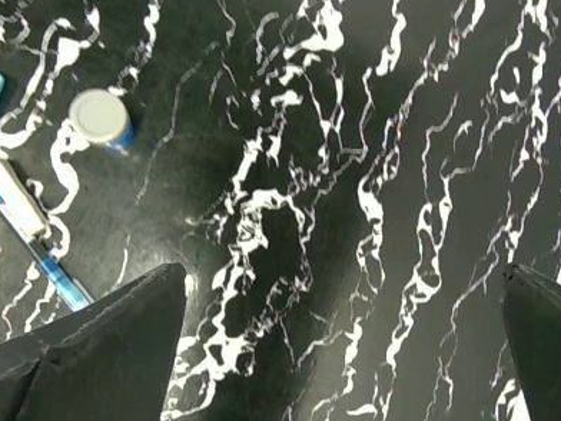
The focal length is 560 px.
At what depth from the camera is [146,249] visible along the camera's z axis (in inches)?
16.39

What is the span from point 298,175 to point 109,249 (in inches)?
5.74

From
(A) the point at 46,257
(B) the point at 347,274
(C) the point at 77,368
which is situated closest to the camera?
(C) the point at 77,368

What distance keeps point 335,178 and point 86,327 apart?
1.121 ft

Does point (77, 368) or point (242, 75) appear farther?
point (242, 75)

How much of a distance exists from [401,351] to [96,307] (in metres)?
0.362

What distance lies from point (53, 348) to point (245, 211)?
1.089 ft

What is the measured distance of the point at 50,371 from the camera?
0.287ft

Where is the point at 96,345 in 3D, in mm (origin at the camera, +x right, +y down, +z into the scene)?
(-32, 23, 102)

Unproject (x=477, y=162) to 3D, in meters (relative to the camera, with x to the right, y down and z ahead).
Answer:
(0.163, -0.040, 0.448)

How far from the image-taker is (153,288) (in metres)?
0.130

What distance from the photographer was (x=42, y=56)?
407 millimetres

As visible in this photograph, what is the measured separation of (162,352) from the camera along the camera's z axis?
13.5cm

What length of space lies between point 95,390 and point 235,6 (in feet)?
1.218

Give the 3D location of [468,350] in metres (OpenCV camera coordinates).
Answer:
(0.154, 0.115, 0.447)

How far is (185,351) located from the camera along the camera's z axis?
0.420 meters

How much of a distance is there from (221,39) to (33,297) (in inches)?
8.88

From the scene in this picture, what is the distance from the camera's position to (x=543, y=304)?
0.112m

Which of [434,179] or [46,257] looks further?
[434,179]

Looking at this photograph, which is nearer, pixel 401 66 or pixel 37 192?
pixel 37 192

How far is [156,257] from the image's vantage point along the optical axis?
0.417 metres

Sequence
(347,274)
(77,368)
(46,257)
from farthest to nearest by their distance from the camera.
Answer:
(347,274)
(46,257)
(77,368)

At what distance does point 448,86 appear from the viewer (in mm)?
445
